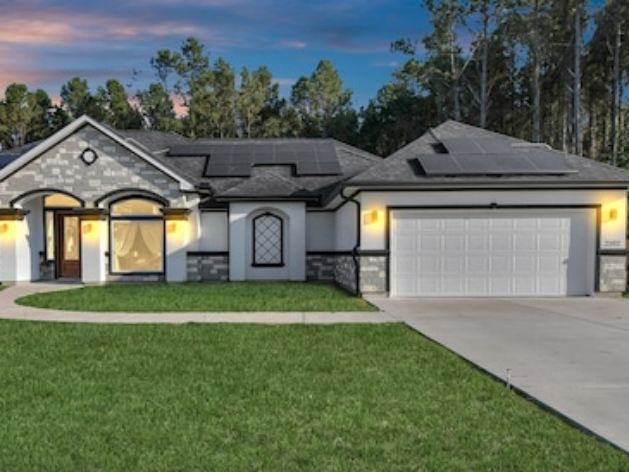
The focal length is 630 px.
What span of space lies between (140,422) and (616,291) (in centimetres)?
1444

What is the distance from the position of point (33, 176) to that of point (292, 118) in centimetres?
3783

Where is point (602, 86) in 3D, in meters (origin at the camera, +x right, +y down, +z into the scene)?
(18.73, -9.67, 43.00)

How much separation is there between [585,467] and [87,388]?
4818 millimetres

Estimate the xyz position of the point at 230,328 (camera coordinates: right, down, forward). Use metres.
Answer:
(-1.44, 1.57, 10.55)

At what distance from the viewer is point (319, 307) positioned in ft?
44.2

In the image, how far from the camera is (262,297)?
49.7 feet

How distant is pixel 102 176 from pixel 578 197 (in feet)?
44.8

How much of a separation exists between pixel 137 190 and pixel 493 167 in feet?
34.5

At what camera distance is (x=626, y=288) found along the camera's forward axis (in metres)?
17.2

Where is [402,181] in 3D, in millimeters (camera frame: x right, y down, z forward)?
(2158, -1330, 15906)

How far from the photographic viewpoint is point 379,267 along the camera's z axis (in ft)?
52.9

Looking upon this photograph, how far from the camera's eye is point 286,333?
396 inches

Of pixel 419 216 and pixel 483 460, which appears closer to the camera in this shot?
pixel 483 460

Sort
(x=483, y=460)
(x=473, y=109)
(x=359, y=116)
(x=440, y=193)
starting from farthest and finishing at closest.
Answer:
(x=359, y=116) → (x=473, y=109) → (x=440, y=193) → (x=483, y=460)

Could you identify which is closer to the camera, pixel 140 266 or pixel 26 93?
pixel 140 266

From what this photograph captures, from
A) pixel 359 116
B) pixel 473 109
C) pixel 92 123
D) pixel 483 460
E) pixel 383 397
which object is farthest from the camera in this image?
pixel 359 116

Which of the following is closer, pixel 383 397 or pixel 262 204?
pixel 383 397

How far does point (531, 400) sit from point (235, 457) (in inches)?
126

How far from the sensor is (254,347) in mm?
8859

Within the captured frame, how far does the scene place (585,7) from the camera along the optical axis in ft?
112

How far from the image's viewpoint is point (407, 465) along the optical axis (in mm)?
4521

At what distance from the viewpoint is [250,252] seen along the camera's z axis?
20.7 metres
